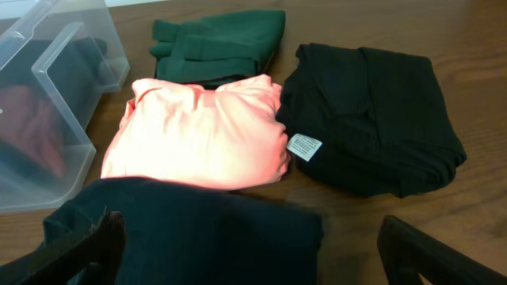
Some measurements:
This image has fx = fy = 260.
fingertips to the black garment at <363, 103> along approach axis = 16 centimetres
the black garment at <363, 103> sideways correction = right: 10 centimetres
